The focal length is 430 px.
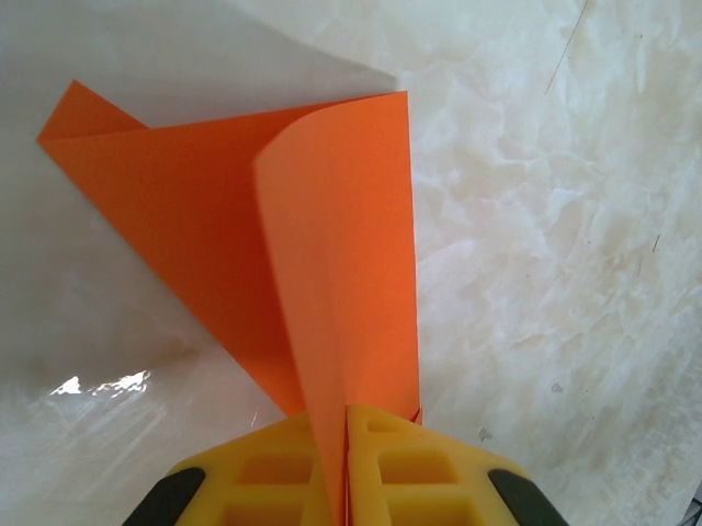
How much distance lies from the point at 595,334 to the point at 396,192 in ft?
0.54

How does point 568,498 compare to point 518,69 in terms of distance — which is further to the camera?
point 568,498

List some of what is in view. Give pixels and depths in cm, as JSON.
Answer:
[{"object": "paper", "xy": [329, 241], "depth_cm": 11.4}]

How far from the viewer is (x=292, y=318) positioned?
11.3 centimetres

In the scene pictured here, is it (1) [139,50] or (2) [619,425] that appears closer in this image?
(1) [139,50]

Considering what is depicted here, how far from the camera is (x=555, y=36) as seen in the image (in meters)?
0.14

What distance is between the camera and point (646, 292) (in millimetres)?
244

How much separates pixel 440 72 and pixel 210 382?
0.10m

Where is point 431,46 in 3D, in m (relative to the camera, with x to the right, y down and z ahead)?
(0.023, -0.059, 0.115)

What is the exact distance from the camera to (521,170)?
151 millimetres

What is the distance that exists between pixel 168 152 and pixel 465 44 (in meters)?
0.09

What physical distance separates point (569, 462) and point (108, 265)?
0.929 ft

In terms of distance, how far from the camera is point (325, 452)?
6.8cm

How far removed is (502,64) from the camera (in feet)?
0.43

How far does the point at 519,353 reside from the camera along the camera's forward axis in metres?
0.19

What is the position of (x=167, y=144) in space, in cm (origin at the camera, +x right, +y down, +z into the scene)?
(-3.5, -2.5, 8.6)

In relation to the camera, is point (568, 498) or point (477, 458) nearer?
point (477, 458)

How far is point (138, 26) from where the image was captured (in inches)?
3.11
